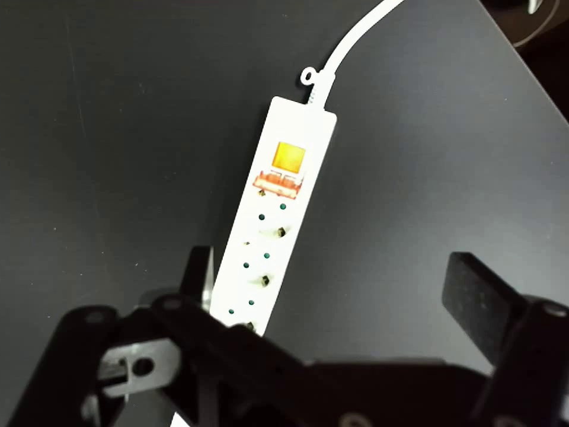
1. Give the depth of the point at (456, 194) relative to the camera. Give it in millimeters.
353
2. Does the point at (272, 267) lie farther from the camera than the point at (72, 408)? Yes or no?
yes
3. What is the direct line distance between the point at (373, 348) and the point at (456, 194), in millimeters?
145
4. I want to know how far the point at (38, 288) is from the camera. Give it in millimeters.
404
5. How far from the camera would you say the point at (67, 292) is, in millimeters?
401
